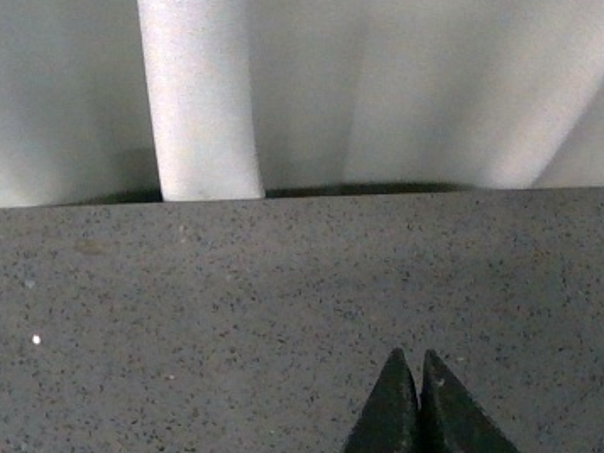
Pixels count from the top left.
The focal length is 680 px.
- the spot at pixel column 298, row 225 camera depth: 37 centimeters
- the spot at pixel column 98, row 345 camera distance: 33 centimeters
- the spot at pixel column 481, row 316 depth estimate: 35 centimeters
- Euclidean distance the spot at pixel column 203, row 132 to the spot at pixel column 70, row 185: 10 centimeters
- line length the spot at pixel column 286, row 414 to the spot at pixel column 481, row 316: 11 centimeters
- sensor-to-spot at pixel column 239, row 166 distance: 34 centimeters
